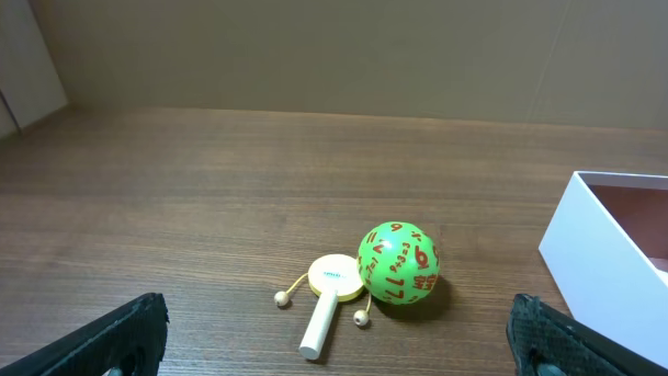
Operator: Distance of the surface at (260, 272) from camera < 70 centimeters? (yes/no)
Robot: yes
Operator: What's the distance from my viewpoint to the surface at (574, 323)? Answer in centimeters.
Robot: around 7.3 centimeters
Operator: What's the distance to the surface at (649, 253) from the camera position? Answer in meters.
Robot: around 0.338 meters
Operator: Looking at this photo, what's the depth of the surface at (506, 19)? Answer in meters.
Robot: around 0.514 meters
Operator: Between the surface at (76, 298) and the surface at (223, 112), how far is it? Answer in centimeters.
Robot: around 40.0 centimeters
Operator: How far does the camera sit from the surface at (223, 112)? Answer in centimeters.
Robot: around 63.1 centimeters
